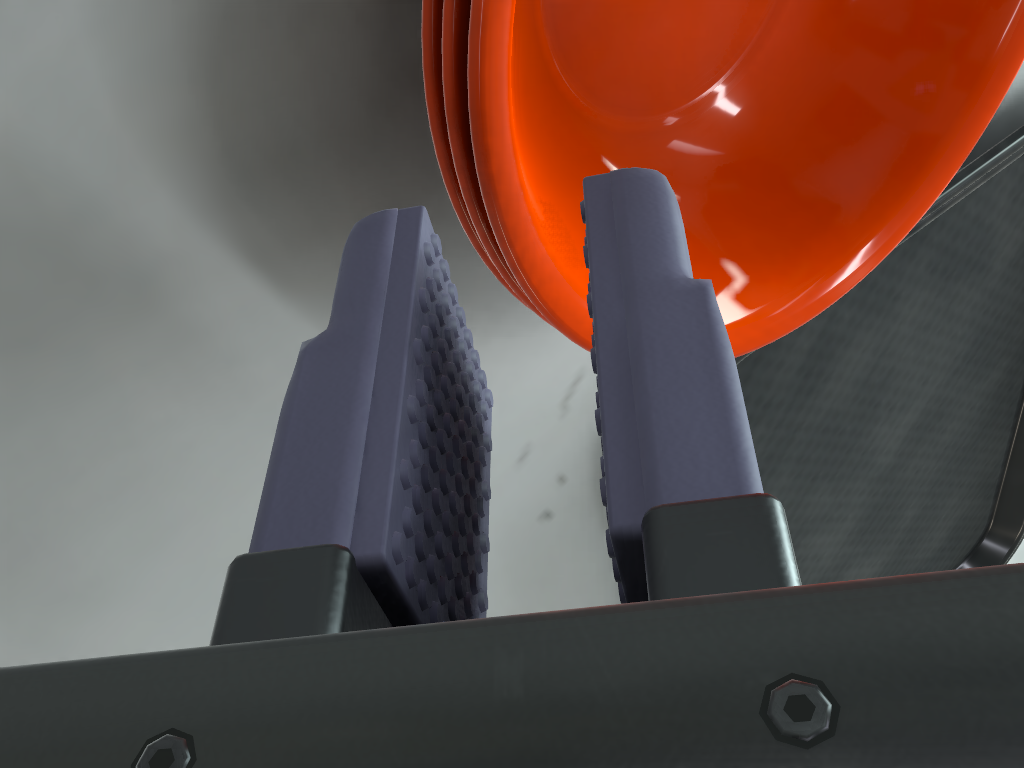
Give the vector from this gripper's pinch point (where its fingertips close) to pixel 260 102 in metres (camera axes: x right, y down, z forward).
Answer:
(-0.050, -0.042, 0.050)

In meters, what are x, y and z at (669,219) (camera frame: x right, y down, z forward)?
(0.018, -0.018, 0.107)

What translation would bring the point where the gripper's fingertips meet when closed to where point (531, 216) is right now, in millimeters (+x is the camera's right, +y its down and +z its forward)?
(0, -16, 28)

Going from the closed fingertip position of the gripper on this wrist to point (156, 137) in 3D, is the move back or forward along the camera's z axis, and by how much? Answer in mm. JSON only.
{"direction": "forward", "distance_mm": 42}

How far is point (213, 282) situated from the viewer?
194 millimetres

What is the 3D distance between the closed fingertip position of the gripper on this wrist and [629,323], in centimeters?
3.7

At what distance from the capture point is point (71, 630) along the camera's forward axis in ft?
0.719

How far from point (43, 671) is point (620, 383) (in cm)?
5.5

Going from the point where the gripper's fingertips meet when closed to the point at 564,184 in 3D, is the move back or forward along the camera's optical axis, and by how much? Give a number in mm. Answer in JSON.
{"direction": "forward", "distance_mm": 64}

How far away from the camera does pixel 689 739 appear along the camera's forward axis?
0.060 metres

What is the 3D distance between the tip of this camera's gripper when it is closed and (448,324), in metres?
0.014

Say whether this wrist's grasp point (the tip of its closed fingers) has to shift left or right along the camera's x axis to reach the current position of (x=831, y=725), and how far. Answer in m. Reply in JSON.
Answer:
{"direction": "right", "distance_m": 0.017}

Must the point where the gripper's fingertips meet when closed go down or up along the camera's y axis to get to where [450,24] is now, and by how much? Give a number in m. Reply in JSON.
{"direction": "up", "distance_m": 0.040}

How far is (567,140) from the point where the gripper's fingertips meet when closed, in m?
0.080

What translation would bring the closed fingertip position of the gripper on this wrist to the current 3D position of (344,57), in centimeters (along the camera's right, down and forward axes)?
(-3.5, -5.2, 5.5)

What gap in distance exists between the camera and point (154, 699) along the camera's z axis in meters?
0.070

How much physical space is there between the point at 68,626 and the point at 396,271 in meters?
0.155

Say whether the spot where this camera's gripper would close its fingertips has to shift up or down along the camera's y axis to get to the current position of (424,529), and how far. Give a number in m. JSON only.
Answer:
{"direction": "down", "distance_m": 0.026}

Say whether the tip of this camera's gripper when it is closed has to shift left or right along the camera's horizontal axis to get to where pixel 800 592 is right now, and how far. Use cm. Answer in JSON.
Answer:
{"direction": "right", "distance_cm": 1.7}
